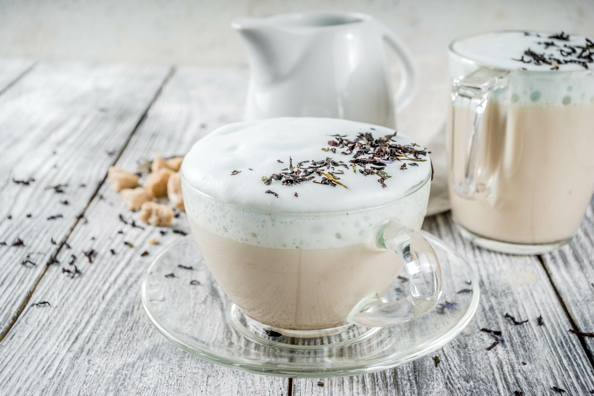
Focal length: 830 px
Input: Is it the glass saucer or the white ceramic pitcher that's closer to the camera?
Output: Should be the glass saucer.
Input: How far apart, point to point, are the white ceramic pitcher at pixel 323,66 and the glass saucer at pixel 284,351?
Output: Around 7.9 in.
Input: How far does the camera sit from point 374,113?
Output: It's about 20.3 in away.
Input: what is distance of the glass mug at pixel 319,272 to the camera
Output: The depth is 13.6 in.
